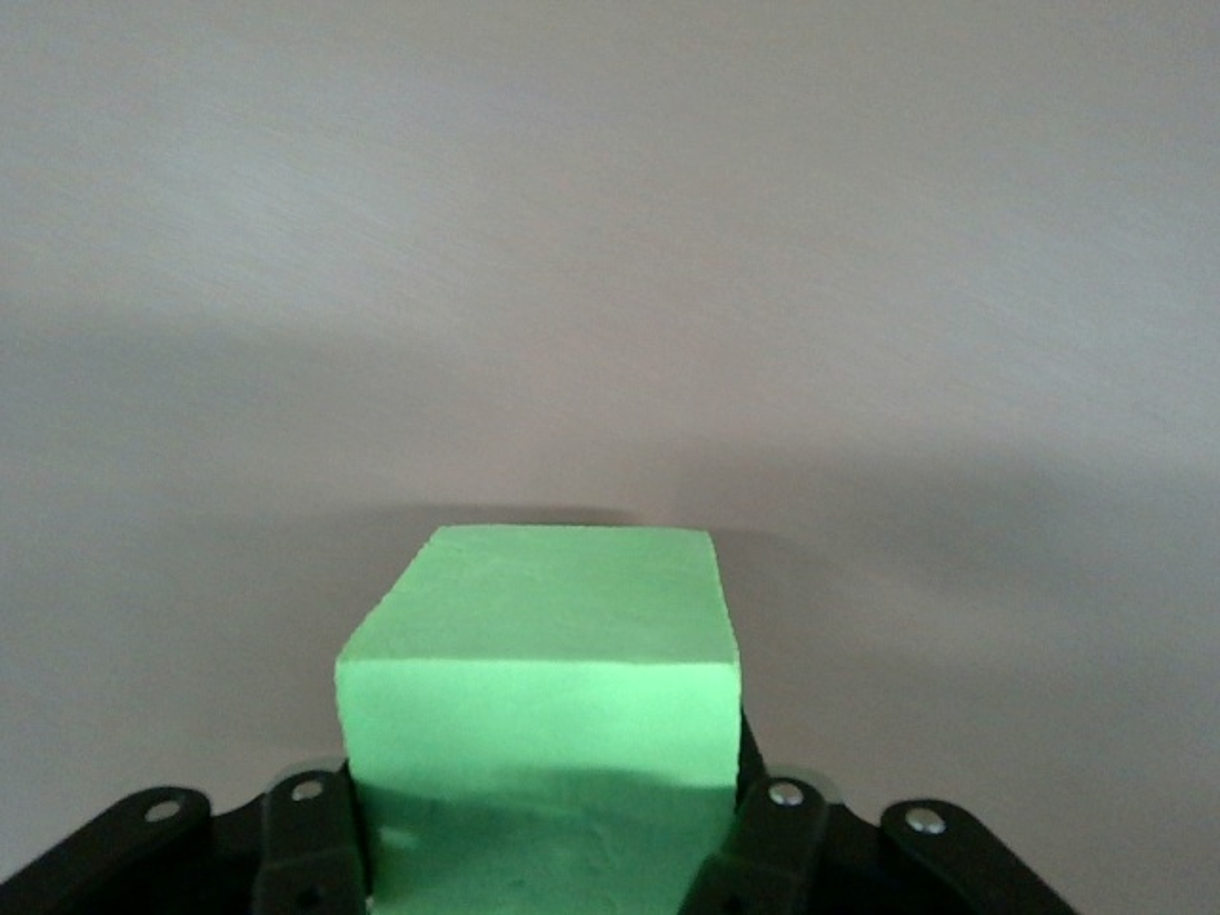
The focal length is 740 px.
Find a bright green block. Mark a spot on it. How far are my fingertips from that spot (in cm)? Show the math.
Where the fingertips would meet: at (569, 745), depth ≈ 16.4 cm
Bright green block: at (540, 687), depth ≈ 10.5 cm
Forward = object depth − fingertip depth = 10.5 − 16.4 = -5.9 cm
Right of the fingertips ≈ 0.0 cm
Down from the fingertips ≈ -3.1 cm
Total distance = √(forward² + right² + down²) = √((-5.9)² + 0.0² + (-3.1)²) = 6.7 cm
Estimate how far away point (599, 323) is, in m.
0.187
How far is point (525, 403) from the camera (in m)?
0.191
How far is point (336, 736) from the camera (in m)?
0.206
